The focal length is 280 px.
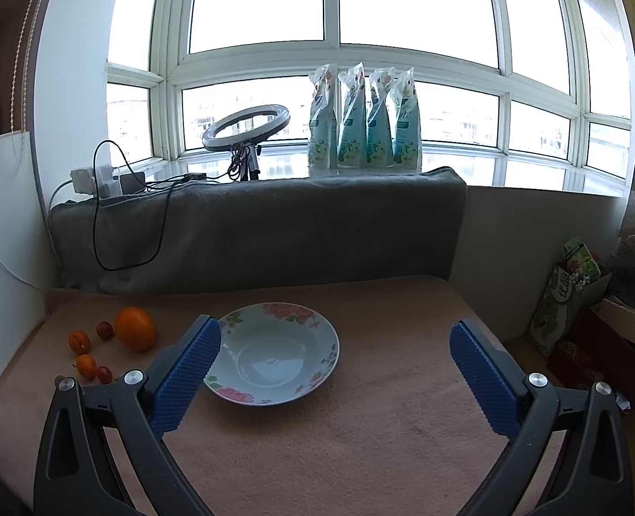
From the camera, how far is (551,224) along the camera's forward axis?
1.486 ft

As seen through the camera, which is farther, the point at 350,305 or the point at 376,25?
the point at 376,25

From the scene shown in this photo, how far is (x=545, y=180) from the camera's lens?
1167 millimetres

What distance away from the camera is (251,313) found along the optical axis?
1.284 feet

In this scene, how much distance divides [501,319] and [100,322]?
0.858 meters

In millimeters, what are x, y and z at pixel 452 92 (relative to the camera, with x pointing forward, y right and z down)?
(992, 610, -750)

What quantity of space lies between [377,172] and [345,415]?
1.507 feet

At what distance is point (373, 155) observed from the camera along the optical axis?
0.555 m

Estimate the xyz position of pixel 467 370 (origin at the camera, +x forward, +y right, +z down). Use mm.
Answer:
(86, 55, 43)

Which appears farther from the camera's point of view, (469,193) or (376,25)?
(376,25)

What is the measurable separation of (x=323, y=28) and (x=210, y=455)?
4.270ft

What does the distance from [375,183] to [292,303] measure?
22.5 cm

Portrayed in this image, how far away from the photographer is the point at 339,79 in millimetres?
488

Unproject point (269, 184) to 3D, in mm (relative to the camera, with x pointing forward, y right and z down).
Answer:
(397, -72, -107)

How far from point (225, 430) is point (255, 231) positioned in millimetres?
277

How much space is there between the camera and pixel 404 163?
0.557 m

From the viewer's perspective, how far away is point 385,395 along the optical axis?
0.279 metres

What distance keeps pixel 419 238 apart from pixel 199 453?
439mm

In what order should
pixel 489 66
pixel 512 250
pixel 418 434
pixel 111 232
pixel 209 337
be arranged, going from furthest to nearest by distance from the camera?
pixel 489 66
pixel 512 250
pixel 111 232
pixel 418 434
pixel 209 337

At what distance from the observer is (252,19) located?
804mm

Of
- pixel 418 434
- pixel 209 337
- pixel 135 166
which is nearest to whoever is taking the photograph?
pixel 209 337

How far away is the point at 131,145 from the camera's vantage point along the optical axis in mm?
819

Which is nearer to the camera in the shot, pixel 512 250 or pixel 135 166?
pixel 512 250
